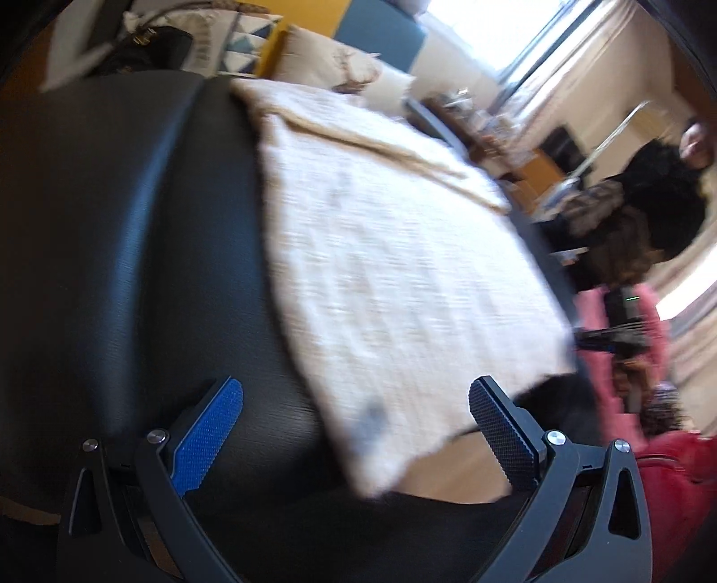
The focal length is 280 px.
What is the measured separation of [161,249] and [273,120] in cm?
17.5

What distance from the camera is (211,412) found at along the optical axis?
0.079 m

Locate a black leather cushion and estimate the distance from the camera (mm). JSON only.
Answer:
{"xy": [134, 233], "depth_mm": 112}

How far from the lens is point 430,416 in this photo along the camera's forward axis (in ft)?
0.455

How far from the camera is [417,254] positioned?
21.7 centimetres

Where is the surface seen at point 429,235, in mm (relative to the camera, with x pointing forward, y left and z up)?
(249, -72, 61)

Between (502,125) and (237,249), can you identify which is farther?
(502,125)

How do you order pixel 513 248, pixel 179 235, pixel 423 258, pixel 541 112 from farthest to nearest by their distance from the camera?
pixel 541 112
pixel 513 248
pixel 423 258
pixel 179 235

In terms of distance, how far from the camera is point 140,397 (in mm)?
80

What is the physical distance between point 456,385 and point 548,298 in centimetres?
30.6

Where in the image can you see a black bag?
(152, 45)

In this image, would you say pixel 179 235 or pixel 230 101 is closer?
pixel 179 235

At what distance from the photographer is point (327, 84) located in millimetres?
660

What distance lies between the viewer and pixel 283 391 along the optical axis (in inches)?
4.45

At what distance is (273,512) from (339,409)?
0.056m

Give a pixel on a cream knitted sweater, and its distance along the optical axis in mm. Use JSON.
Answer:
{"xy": [395, 268], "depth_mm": 192}

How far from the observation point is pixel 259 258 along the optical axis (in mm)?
145

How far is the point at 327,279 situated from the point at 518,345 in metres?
0.191

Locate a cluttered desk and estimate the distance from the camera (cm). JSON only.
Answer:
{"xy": [493, 130], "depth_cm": 116.9}

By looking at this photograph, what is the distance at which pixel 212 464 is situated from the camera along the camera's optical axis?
82 mm

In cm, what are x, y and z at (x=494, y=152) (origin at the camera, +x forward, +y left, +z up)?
(104.5, -66.6, 69.1)
